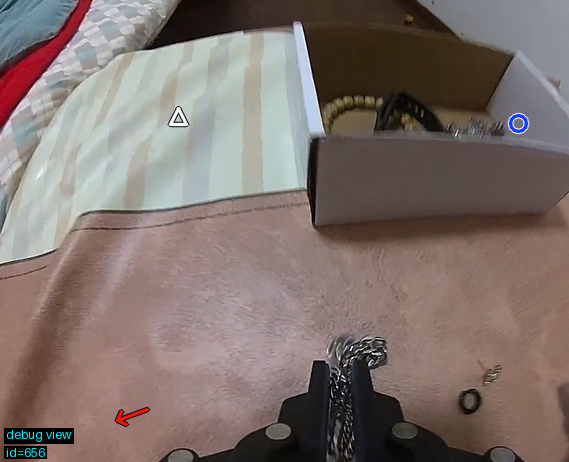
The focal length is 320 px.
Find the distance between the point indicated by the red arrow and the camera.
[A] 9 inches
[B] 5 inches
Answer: B
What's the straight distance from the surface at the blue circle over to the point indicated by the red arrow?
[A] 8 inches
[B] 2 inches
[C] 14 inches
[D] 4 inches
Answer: C
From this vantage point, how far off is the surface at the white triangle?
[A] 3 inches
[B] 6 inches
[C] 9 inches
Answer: C
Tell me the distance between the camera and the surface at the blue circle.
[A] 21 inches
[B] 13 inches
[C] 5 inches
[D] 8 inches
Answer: D
